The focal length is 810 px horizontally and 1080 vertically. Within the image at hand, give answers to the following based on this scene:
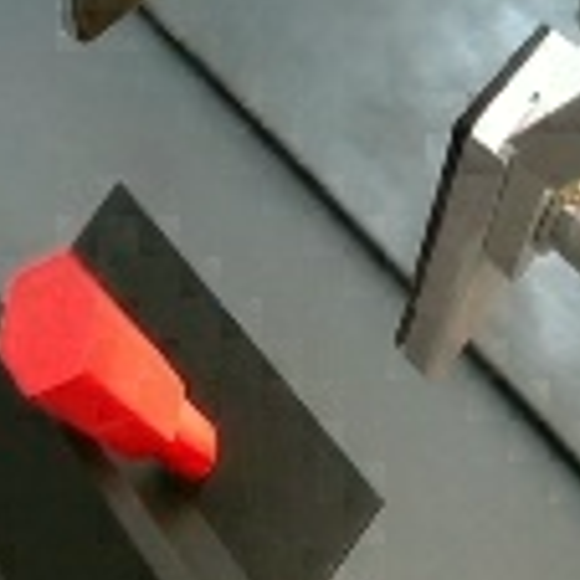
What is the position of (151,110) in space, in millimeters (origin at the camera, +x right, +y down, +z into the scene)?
(-69, -67, 395)

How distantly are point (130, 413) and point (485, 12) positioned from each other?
0.308 metres

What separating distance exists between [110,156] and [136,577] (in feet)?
0.687

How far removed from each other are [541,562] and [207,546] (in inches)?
5.65

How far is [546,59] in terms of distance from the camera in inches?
4.21

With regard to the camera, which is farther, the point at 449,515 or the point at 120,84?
the point at 120,84

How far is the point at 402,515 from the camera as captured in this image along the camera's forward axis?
0.293 metres

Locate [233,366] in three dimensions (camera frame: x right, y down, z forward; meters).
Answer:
(-0.018, 0.018, 0.248)

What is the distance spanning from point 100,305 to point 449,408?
0.224 meters

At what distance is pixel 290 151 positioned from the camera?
0.417 meters

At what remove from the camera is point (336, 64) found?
42.6 centimetres

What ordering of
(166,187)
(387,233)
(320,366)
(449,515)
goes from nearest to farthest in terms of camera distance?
(449,515), (320,366), (166,187), (387,233)

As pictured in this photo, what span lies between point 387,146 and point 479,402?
0.353 feet

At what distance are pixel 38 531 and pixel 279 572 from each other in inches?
2.88

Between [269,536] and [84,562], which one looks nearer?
[84,562]

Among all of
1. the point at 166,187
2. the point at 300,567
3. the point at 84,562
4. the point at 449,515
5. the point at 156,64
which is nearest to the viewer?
the point at 84,562

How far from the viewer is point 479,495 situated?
0.321 meters

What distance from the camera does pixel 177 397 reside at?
203mm

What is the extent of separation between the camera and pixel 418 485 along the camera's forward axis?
308mm

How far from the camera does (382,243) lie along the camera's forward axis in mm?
395

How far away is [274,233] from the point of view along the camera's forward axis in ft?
1.229

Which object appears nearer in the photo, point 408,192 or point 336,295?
point 336,295

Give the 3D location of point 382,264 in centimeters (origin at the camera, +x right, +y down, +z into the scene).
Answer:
(4.4, -0.9, 39.7)
